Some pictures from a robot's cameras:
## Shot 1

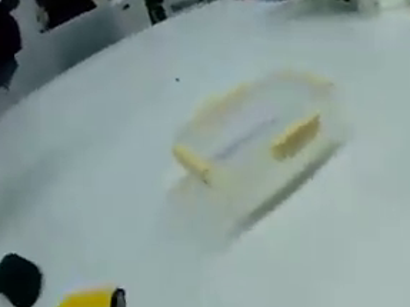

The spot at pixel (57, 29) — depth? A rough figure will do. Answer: 99 centimeters.
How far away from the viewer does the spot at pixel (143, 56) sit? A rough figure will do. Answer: 82 centimeters.
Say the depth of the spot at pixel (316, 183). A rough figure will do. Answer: 31 centimeters.
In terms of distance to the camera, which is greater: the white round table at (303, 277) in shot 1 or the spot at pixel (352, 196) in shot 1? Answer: The spot at pixel (352, 196) in shot 1.
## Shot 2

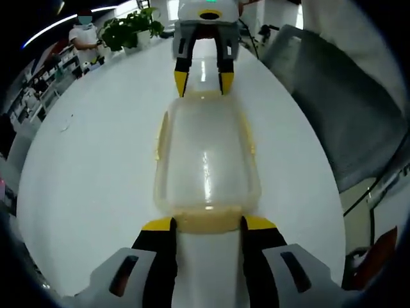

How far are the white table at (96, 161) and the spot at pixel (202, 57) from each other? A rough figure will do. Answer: 39 centimeters.
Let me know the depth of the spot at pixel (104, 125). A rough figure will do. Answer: 20 centimeters.
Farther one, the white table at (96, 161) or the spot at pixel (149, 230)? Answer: The white table at (96, 161).
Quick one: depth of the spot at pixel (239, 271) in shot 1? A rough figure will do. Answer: 26 centimeters.
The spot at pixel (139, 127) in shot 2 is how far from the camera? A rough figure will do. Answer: 19 centimeters.
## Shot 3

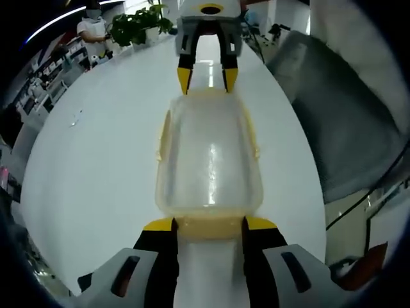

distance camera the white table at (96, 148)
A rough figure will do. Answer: 20 centimeters.
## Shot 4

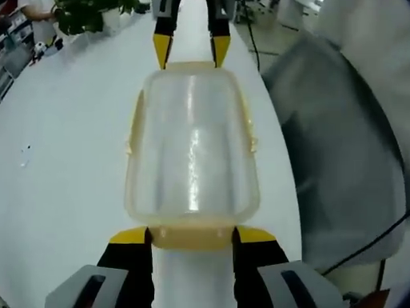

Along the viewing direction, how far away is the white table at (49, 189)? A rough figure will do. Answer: 22 centimeters.
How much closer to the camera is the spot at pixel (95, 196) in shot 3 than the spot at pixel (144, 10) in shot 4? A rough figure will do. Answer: 44 centimeters.
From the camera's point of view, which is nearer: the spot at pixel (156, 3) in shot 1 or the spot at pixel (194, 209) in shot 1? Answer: The spot at pixel (194, 209) in shot 1.
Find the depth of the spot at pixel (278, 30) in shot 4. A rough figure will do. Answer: 236 centimeters.
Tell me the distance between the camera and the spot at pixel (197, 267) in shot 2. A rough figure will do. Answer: 10 centimeters.
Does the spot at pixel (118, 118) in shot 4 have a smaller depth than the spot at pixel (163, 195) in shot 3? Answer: No.
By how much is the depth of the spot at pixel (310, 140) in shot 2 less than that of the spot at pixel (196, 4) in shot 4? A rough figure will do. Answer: 52 centimeters.
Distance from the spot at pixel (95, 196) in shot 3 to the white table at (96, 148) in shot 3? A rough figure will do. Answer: 10 centimeters.
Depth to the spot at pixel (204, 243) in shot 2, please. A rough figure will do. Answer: 11 centimeters.
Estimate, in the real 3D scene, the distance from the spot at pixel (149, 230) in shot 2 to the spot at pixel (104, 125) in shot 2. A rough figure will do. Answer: 23 centimeters.
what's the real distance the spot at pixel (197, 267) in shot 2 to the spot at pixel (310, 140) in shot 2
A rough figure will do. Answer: 24 centimeters.
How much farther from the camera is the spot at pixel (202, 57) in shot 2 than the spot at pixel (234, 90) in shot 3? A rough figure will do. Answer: 8 centimeters.
